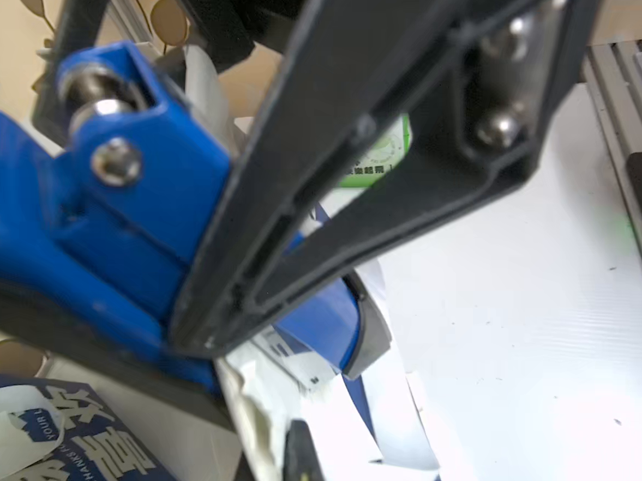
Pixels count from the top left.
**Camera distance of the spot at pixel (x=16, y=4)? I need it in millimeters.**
approx. 458 mm

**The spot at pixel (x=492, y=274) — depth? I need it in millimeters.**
approx. 433 mm

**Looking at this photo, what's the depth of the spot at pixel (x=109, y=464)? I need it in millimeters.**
approx. 318 mm

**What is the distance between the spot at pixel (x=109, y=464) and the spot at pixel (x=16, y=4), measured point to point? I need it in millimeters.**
approx. 571 mm

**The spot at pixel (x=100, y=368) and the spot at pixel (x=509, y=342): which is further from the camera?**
the spot at pixel (x=509, y=342)

